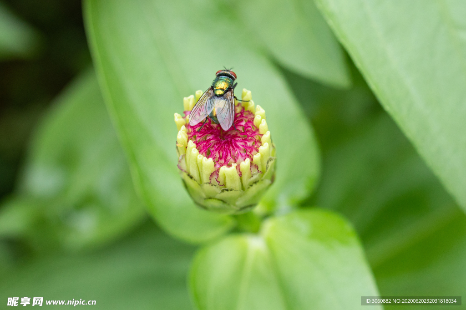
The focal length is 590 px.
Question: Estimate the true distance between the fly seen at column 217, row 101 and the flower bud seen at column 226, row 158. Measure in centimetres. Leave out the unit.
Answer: 0.9

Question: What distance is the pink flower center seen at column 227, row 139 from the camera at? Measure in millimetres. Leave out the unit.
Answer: 84

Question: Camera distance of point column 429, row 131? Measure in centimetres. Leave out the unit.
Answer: 8.3

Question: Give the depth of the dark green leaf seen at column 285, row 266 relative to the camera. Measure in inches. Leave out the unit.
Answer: 3.9

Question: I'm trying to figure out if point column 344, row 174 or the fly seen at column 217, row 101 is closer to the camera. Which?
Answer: fly seen at column 217, row 101

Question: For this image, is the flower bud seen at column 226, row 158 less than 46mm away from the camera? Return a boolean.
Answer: False

